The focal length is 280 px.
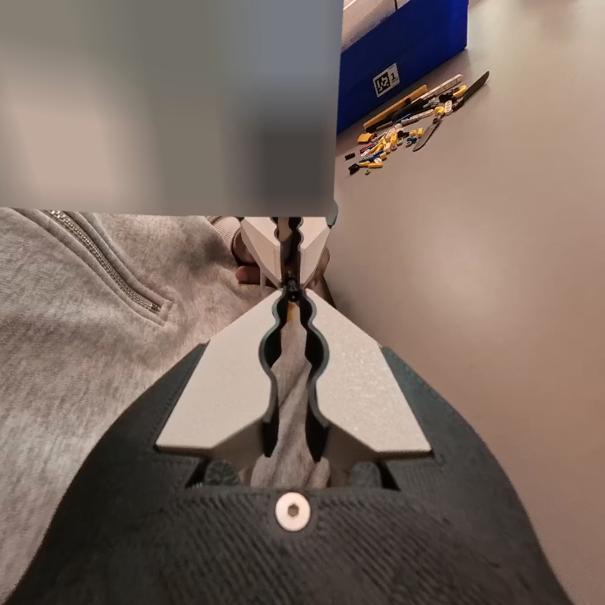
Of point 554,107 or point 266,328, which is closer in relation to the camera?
point 266,328

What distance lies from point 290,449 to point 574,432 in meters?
0.157

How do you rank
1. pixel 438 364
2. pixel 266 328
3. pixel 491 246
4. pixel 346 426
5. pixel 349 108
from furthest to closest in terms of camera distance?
pixel 349 108 → pixel 491 246 → pixel 438 364 → pixel 266 328 → pixel 346 426

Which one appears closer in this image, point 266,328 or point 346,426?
point 346,426

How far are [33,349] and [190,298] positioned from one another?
0.375 ft

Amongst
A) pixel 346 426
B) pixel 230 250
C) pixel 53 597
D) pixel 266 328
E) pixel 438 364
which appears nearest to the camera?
pixel 53 597

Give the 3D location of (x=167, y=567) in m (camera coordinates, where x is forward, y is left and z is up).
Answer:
(0.041, 0.021, -0.041)

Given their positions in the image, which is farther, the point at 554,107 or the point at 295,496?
the point at 554,107

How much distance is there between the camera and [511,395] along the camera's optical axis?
17.1 cm

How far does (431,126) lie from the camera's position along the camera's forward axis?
39.3 centimetres

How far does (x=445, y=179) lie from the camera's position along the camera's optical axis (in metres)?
0.321

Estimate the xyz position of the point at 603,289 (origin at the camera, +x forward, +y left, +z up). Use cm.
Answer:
(18.3, -18.6, 0.7)

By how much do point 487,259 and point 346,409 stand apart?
0.222 m

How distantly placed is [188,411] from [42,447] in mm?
87

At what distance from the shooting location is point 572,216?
223mm

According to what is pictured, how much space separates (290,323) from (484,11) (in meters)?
0.711

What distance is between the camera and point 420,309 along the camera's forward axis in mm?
238

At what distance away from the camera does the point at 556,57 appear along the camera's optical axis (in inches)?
14.01

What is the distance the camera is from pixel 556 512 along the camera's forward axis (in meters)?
0.133

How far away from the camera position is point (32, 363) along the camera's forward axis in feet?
0.383

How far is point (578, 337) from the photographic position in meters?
0.173

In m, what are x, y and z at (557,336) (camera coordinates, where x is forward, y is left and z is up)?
(0.179, -0.157, -0.022)

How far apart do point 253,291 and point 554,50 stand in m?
0.465
